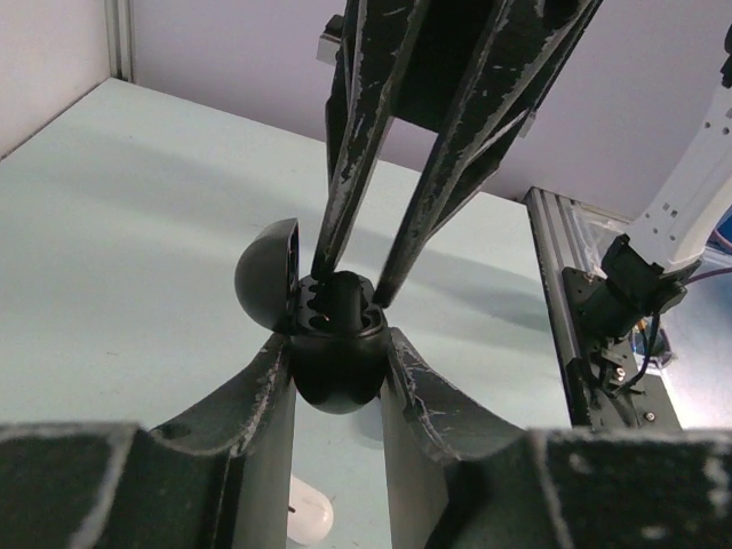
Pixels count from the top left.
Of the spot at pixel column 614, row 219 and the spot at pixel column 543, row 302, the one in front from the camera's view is the spot at pixel column 543, row 302.
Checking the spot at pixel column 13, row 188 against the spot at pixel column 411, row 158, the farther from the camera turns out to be the spot at pixel column 411, row 158.
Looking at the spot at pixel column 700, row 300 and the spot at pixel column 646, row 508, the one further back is the spot at pixel column 700, row 300.
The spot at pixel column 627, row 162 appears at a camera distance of 829 mm.
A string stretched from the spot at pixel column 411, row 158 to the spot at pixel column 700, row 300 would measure 507 mm.
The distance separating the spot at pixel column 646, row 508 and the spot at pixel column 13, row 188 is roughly 666 mm.
